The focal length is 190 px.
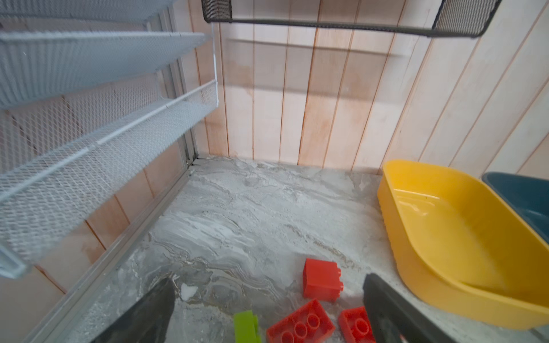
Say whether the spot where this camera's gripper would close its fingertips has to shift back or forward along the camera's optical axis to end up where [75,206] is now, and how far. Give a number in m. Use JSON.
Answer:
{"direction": "forward", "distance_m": 0.053}

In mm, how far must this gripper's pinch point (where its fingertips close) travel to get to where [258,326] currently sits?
159

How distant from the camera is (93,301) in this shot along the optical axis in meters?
0.223

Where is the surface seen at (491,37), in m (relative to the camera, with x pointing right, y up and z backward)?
(0.377, 0.218, -0.327)

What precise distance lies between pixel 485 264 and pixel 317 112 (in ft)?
1.169

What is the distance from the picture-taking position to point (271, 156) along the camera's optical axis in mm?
497

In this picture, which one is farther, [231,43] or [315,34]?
[231,43]

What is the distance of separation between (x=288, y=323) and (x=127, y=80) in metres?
0.368

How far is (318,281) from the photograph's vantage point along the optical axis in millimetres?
224

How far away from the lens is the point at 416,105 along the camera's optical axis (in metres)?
0.394

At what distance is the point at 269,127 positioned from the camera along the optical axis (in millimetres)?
457

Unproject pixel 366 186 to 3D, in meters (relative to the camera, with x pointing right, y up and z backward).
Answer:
(0.206, -0.023, -0.411)

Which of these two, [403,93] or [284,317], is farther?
[403,93]

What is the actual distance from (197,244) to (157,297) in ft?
0.721

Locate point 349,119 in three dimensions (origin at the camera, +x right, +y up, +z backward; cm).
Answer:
(17.6, 11.5, -42.6)

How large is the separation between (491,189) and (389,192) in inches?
6.43

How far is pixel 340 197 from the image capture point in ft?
1.239

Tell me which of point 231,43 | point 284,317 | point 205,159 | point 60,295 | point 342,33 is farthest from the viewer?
point 205,159

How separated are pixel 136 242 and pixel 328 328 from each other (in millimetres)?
277

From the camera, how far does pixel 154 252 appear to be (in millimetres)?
273

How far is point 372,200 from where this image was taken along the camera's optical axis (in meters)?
0.376

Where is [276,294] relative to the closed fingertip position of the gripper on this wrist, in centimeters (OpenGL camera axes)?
(0.8, -8.8, -14.3)

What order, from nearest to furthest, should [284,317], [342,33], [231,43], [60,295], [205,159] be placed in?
[284,317]
[60,295]
[342,33]
[231,43]
[205,159]

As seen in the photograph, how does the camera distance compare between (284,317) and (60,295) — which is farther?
(60,295)

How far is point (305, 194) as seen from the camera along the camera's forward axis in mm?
381

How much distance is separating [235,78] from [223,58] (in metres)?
0.040

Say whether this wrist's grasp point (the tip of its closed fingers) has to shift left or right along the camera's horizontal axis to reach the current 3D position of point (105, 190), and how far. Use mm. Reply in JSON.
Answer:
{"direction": "left", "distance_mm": 146}
